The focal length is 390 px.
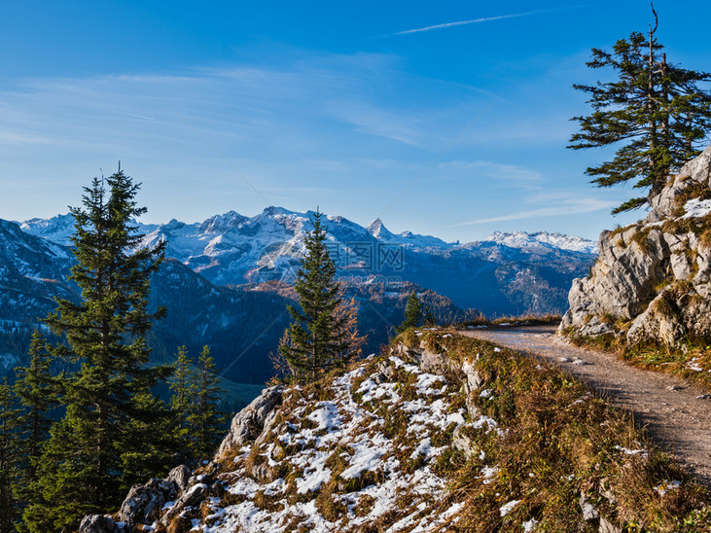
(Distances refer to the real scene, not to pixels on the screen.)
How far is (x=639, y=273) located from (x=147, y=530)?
2165 centimetres

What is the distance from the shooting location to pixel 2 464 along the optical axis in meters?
33.3

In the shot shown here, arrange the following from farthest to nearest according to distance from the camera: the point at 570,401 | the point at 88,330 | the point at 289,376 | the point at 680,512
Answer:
the point at 289,376 → the point at 88,330 → the point at 570,401 → the point at 680,512

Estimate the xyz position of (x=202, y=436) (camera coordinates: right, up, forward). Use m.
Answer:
(-14.60, -16.12, 35.96)

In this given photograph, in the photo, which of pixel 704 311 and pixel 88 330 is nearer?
pixel 704 311

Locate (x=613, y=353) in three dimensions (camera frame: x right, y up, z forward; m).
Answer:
(10.23, -3.50, 16.29)

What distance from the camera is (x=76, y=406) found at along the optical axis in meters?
19.7

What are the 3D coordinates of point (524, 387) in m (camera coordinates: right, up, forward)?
(4.72, -3.43, 11.33)

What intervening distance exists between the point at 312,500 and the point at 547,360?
940cm

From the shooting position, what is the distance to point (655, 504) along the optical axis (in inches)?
250

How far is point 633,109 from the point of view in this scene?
77.2 ft

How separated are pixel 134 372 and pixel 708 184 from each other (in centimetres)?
2900

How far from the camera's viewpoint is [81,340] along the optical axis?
1942 centimetres

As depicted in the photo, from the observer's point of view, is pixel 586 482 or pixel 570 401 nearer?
pixel 586 482

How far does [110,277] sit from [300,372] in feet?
61.3

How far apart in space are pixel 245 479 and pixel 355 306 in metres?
21.7

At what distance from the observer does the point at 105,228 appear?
2053cm

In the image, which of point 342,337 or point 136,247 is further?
point 342,337

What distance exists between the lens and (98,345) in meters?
19.2

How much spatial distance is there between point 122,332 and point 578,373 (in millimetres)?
22062

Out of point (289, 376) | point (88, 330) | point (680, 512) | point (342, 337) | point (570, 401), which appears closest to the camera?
point (680, 512)

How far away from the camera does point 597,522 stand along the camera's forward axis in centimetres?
682

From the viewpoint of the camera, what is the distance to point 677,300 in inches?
591
